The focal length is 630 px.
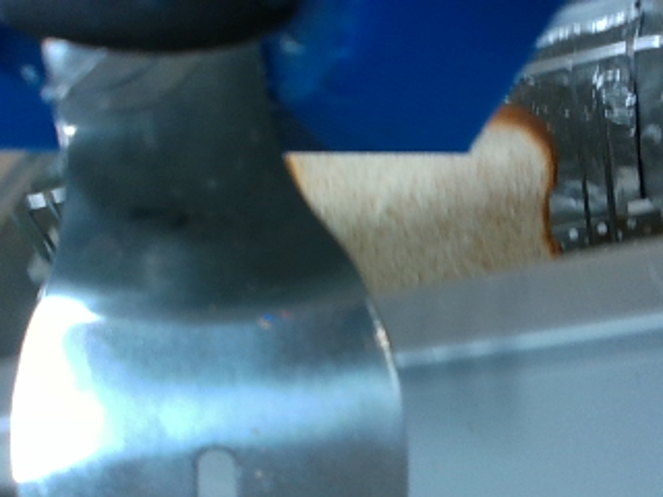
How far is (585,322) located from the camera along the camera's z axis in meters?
0.155

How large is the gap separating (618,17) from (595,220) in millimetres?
101

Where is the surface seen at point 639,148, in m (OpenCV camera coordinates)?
(0.142, -0.047, 0.304)

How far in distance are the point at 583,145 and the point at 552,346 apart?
0.591 feet

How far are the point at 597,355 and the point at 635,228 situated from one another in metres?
0.178

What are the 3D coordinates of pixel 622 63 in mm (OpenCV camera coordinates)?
(123, -80, 280)

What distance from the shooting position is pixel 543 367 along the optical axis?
0.525ft

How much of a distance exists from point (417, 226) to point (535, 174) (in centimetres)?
4.8

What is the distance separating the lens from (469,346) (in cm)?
16.2

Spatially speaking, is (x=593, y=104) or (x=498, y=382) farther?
(x=593, y=104)

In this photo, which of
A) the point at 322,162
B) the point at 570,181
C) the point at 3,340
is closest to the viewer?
the point at 322,162

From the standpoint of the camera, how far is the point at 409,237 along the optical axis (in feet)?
0.835

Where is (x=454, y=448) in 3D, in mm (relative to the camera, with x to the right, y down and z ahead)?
(32, 57, 178)

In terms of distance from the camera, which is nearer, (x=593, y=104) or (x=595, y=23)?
(x=595, y=23)

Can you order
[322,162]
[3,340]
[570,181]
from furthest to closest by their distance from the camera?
[570,181] → [3,340] → [322,162]

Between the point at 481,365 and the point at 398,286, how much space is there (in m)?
0.108

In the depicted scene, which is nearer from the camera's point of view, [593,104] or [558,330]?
[558,330]

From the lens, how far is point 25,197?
289mm

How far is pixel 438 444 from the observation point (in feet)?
0.583

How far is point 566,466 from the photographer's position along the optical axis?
179mm

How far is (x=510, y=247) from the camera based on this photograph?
0.829 feet

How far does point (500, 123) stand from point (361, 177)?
5.4 cm

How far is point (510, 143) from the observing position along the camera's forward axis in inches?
8.98
